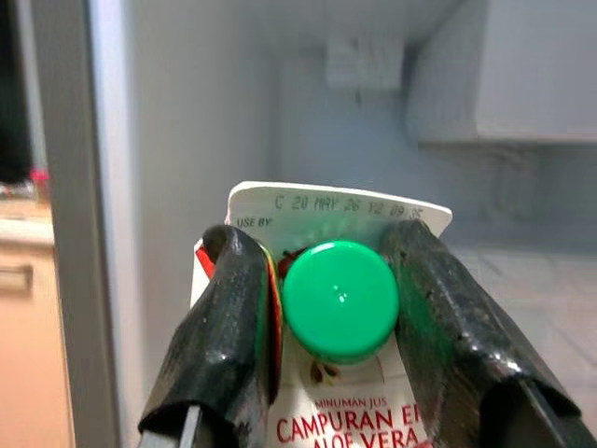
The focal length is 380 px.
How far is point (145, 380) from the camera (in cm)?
17.4
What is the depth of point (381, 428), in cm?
9.1
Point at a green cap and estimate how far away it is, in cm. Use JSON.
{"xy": [340, 291], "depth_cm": 8.4}
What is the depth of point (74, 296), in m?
0.150
